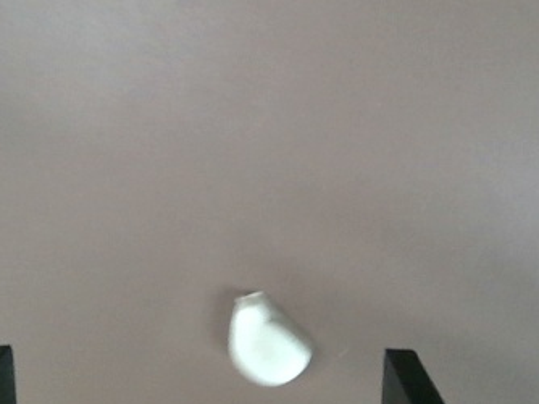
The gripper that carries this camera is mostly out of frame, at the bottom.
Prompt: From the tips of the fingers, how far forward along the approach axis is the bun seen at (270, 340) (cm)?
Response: roughly 27.4 cm

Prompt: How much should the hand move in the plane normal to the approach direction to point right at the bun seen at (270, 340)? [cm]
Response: right 3.3 cm, down 9.8 cm

